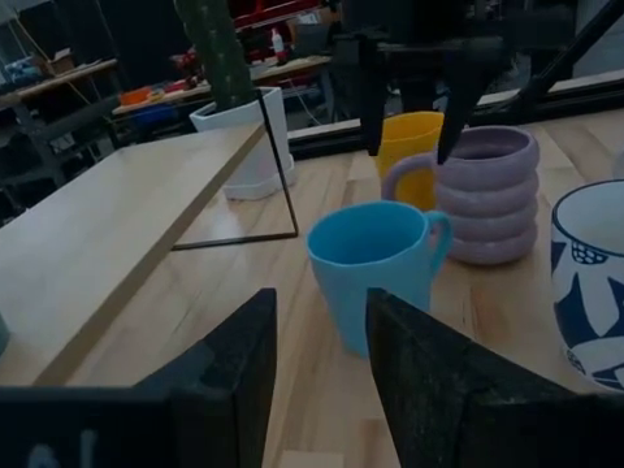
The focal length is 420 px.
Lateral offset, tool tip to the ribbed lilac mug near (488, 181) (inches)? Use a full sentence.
The sideways correction needed to align the end effector with the ribbed lilac mug near (488, 181) is 5.8 in to the right.
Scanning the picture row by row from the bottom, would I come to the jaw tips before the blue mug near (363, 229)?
Yes.
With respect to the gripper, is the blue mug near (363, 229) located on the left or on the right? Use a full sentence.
Relative to my fingers, the blue mug near (363, 229) is on my right.
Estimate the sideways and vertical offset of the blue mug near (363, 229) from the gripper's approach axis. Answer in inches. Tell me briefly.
It's 1.9 in to the right and 2.1 in down.
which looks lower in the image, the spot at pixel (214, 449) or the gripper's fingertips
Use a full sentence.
The spot at pixel (214, 449) is lower in the image.
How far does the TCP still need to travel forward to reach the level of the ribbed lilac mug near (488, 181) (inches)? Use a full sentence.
Projected onto the approach axis, the distance from the fingertips to the ribbed lilac mug near (488, 181) comes to 9.3 in.
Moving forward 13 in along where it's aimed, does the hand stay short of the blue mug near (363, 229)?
no
